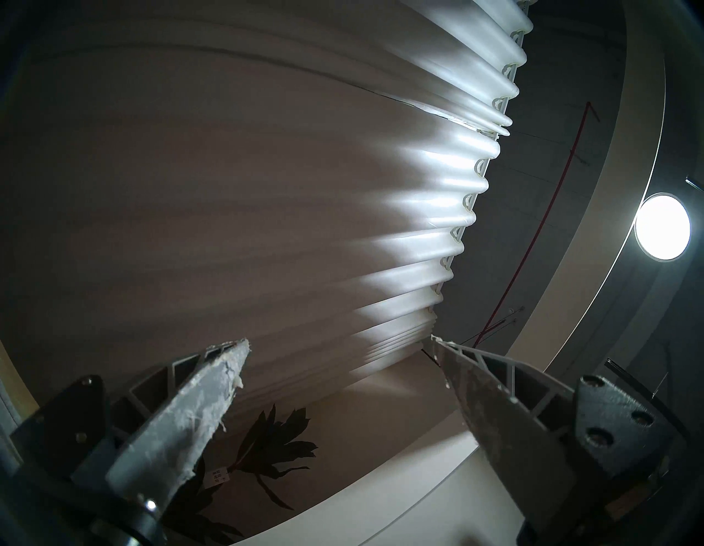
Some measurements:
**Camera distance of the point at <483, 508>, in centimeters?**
146.0 centimeters, roughly.

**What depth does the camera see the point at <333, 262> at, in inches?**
Maybe 49.1 inches.

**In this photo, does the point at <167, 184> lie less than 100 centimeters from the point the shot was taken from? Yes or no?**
yes

